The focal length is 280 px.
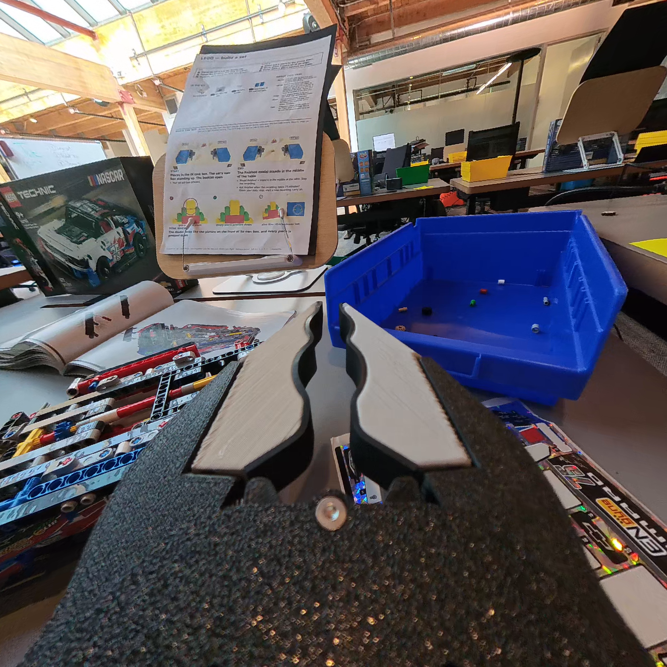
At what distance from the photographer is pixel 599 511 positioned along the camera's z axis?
0.508ft

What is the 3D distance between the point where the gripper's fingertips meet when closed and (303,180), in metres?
0.40

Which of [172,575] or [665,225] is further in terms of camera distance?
[665,225]

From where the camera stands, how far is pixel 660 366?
24.4cm

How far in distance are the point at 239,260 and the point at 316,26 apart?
648.6 cm

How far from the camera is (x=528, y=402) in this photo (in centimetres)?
23.0

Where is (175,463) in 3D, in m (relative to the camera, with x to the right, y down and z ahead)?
(-0.036, 0.029, 0.063)

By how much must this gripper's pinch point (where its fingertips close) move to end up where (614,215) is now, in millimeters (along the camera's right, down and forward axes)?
(391, -150, 236)

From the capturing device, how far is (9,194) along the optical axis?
0.61 meters

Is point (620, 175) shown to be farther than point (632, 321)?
Yes

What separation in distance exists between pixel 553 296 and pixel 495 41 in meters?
7.28

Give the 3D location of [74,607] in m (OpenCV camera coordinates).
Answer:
(-0.040, 0.043, 0.043)

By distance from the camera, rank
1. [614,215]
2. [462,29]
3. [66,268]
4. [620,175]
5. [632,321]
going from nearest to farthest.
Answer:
[632,321]
[614,215]
[66,268]
[620,175]
[462,29]

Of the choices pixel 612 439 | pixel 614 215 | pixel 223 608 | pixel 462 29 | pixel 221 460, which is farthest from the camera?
pixel 462 29

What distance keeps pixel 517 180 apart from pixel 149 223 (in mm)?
1557

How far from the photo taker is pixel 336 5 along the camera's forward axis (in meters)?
4.64

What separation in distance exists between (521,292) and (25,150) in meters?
3.77

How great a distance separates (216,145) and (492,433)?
61.2cm

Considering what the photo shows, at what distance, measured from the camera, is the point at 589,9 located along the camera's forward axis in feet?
14.85

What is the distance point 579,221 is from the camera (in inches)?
13.12

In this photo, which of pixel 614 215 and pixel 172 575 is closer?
pixel 172 575

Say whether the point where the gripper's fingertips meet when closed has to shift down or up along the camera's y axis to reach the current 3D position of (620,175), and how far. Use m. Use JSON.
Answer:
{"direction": "up", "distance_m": 0.688}

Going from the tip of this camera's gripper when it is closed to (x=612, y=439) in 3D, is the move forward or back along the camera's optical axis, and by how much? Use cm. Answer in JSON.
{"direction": "forward", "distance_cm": 3.9}

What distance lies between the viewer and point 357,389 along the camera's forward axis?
0.09 meters

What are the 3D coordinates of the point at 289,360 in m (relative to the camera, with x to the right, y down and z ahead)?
(-0.015, 0.009, 0.095)

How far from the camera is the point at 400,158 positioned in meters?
2.44

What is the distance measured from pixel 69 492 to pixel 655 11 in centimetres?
189.9
